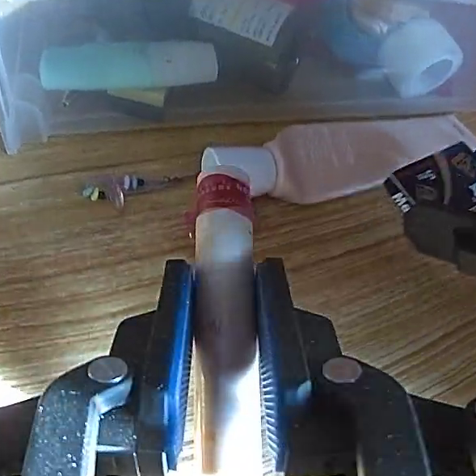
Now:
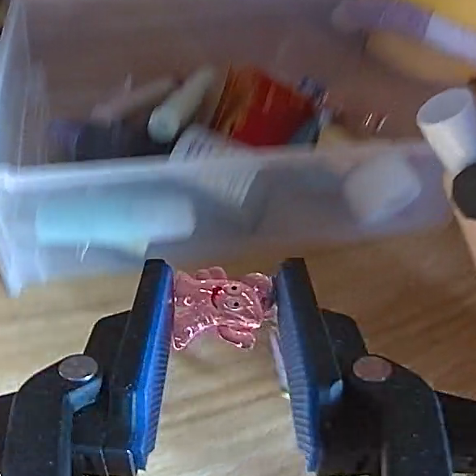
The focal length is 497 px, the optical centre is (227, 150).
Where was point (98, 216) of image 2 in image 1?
[109, 50]
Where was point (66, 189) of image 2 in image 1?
[74, 9]
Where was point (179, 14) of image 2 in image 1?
out of view
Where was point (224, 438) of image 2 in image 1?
hidden
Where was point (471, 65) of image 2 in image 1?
out of view
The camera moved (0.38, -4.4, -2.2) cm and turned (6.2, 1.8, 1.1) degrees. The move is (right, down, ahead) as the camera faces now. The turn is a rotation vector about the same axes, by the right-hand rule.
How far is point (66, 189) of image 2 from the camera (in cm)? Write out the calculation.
In image 1: (74, 9)
Lens distortion: too large to triangulate
Depth ≈ 18.0 cm
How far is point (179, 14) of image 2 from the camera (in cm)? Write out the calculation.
In image 1: out of view, so can't triangulate
Depth ≈ 31.1 cm
